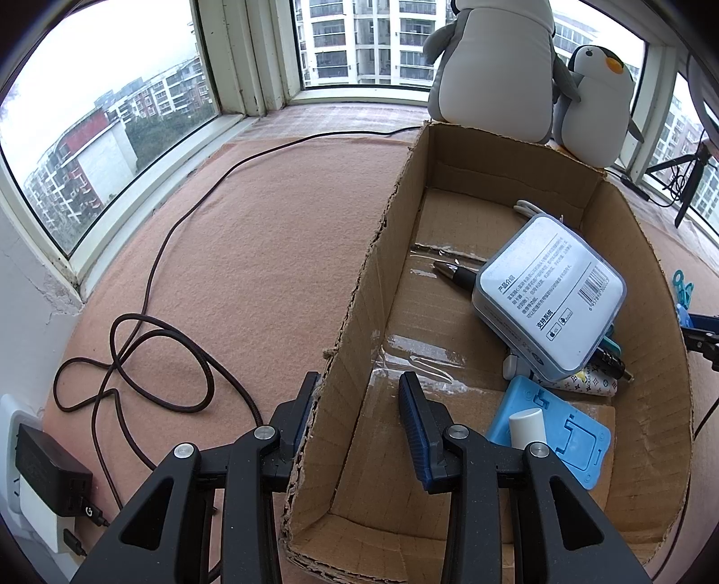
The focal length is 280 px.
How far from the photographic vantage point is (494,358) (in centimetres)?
13.5

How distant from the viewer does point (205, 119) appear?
33.0cm

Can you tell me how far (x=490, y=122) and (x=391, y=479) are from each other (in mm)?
376

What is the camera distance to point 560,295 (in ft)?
0.348

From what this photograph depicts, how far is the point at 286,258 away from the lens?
0.609 feet

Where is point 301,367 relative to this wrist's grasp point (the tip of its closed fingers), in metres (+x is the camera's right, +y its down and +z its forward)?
(-0.031, -0.002, 0.013)

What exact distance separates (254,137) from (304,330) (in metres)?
0.341

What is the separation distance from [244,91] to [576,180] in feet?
1.630

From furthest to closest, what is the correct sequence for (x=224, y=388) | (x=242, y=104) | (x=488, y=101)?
(x=242, y=104) → (x=488, y=101) → (x=224, y=388)

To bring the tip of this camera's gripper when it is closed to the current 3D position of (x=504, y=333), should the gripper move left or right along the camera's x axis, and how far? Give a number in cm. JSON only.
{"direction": "right", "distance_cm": 6.8}

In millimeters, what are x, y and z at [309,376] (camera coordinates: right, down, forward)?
(-21, 28, 107)

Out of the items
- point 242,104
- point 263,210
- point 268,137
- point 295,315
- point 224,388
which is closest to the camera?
point 224,388

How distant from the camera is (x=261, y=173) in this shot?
256 mm

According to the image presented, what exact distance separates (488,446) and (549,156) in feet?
0.704

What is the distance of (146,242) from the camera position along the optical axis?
8.37 inches

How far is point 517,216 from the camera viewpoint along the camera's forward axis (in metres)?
0.196

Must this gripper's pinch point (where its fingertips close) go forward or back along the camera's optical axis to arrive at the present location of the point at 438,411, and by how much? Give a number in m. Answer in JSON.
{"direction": "back", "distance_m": 0.039}

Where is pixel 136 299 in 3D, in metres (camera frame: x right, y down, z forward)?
(-0.186, -0.005, 0.174)

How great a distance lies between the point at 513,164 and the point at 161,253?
30.4 cm

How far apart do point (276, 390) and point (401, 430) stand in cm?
6.7

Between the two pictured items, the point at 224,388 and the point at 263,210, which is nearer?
the point at 224,388

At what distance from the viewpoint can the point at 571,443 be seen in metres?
0.094

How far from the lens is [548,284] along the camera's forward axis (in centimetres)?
11.0

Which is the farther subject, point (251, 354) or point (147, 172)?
point (147, 172)

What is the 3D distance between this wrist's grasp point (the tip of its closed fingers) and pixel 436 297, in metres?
0.066

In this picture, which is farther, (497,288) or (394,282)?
(394,282)

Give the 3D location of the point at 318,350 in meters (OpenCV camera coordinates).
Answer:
(-0.023, 0.024, 0.148)
